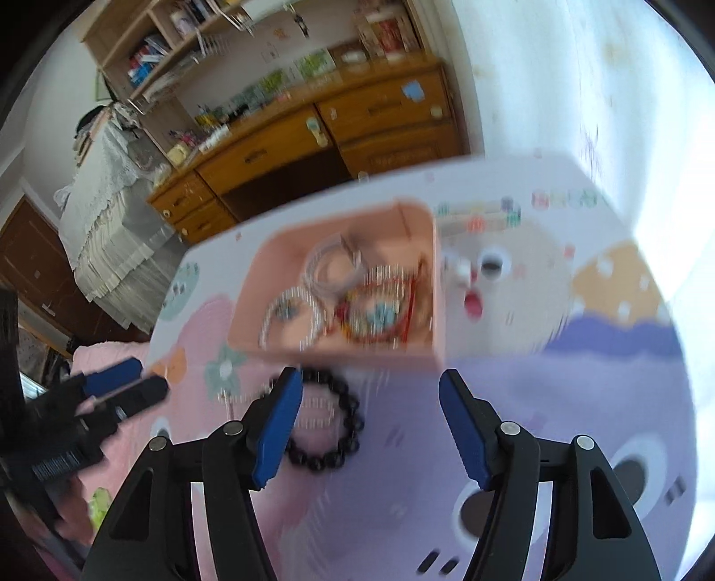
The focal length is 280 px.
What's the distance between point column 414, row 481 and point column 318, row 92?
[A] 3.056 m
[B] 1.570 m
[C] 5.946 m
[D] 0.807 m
D
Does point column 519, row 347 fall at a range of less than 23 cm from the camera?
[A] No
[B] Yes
B
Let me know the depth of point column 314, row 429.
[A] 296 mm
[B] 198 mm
B
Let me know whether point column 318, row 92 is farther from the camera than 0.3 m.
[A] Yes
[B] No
A
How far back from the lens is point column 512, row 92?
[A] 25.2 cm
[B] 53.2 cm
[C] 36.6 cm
A
